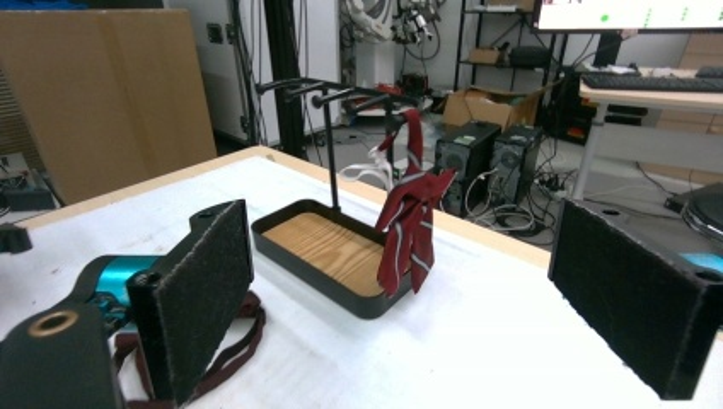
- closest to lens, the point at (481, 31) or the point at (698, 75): The point at (698, 75)
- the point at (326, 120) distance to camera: 41 cm
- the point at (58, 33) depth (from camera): 149 cm
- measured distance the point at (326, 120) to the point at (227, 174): 32 cm
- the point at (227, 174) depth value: 66 cm
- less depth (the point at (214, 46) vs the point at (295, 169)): The point at (295, 169)
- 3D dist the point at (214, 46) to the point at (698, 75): 233 cm
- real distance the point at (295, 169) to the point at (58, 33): 148 cm
